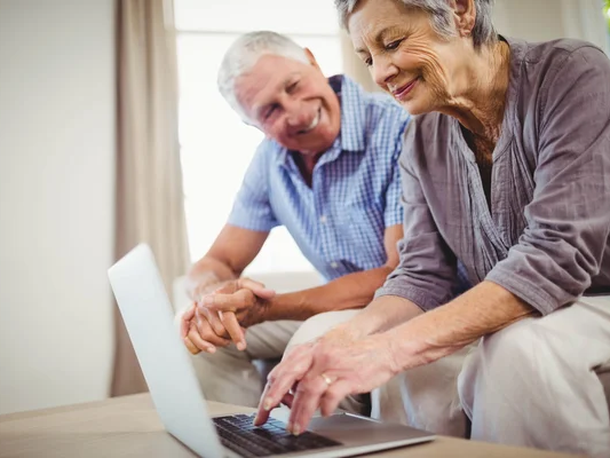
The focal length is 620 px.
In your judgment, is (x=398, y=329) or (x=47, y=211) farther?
(x=47, y=211)

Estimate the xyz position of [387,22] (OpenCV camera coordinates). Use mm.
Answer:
(136, -342, 1023)

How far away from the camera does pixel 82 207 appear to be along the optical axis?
10.1 ft

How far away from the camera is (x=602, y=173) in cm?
85

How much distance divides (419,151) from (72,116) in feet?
7.78

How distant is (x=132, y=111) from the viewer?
3.16 meters

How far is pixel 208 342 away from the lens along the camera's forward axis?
127 centimetres

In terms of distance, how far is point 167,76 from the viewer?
10.8 feet

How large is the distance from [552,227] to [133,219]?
2598mm

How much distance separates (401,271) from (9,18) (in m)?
2.62

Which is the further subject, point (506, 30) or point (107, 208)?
point (107, 208)

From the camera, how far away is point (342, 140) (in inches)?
65.0

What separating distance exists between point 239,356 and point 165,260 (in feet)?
5.25

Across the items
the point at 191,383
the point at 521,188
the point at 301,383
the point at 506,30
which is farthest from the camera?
the point at 506,30

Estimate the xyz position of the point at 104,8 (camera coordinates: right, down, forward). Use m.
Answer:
(-1.05, -1.16, 3.23)

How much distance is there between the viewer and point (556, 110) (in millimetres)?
921

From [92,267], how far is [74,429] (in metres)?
2.28

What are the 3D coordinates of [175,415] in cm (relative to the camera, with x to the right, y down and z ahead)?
(-15, 22, 72)

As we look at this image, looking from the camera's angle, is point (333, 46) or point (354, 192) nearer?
point (354, 192)

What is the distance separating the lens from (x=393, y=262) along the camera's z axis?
4.92 ft

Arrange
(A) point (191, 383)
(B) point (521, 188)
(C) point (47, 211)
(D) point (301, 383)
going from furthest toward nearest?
(C) point (47, 211)
(B) point (521, 188)
(D) point (301, 383)
(A) point (191, 383)

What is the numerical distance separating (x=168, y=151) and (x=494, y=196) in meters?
2.46

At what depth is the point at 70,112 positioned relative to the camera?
3070 millimetres
